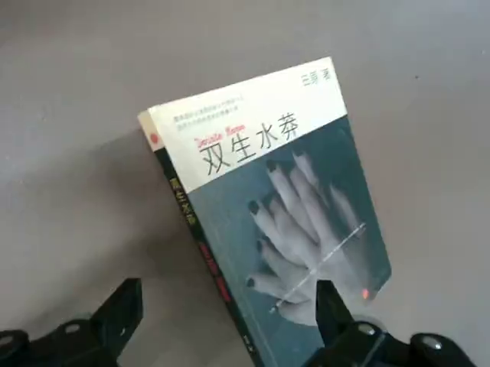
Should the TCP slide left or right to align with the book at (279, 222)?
right
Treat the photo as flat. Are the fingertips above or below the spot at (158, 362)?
above
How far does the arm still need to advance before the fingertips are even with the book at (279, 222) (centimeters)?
5.3 cm
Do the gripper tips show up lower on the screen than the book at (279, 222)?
yes
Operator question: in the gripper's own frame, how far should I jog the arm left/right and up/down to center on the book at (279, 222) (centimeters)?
right 3.0 cm; up 2.1 cm
